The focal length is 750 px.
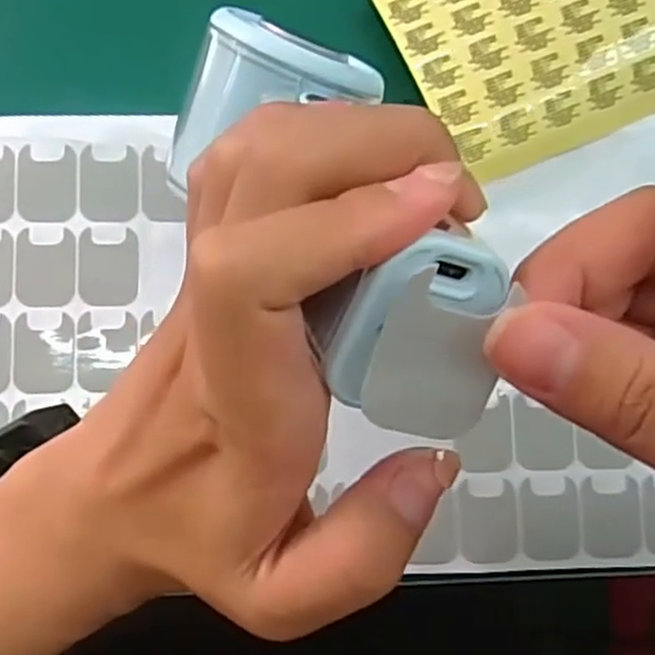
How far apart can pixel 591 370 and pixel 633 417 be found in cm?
1.0

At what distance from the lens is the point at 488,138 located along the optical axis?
1.072 ft

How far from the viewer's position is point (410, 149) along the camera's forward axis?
145 mm

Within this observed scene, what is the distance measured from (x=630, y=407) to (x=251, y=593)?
0.088 metres

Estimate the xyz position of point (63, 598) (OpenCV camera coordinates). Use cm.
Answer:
(-7.1, 7.3, 19.7)

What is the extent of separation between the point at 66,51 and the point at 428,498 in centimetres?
30.0

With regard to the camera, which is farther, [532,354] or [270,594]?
[270,594]

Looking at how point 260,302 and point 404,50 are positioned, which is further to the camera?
point 404,50

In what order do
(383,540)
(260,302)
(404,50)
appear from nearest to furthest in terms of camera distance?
(260,302) < (383,540) < (404,50)

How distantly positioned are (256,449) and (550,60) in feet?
0.842

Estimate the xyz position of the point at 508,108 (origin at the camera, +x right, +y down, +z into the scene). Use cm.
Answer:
(7.7, -9.4, 32.7)

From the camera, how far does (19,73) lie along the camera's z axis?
35.2 cm

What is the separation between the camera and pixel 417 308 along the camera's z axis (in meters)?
0.138

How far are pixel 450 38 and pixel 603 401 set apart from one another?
0.238 meters

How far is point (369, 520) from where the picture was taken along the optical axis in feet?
0.497

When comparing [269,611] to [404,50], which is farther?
[404,50]

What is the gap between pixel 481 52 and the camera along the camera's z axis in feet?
1.072

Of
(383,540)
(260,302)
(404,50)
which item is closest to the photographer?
(260,302)

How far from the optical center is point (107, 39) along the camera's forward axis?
14.17 inches

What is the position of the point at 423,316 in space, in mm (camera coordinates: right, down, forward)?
(17, -2, 139)

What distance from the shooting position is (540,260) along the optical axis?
151 millimetres

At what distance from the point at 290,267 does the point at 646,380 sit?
0.064m

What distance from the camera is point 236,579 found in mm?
164
